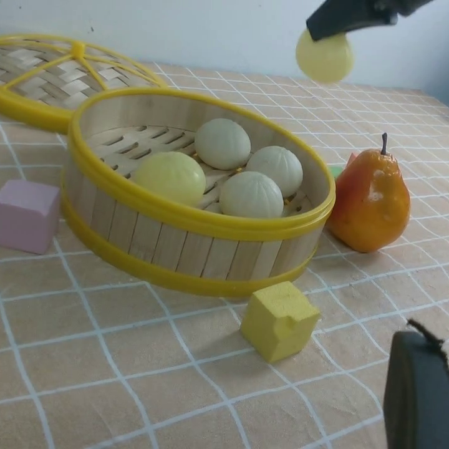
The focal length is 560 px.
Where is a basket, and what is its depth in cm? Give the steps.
Pixel: (196, 250)
Opposite edges: (69, 152), (320, 236)
Span in pixels = √((320 − 69)² + (236 − 152)²) = 265 px
Physical span ≈ 19.7 cm
Distance from the camera = focal length × physical span ÷ span in pixels = 560 × 19.7 ÷ 265 = 41.6 cm
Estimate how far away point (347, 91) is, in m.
0.986
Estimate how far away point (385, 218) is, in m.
0.492
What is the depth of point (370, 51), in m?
1.012
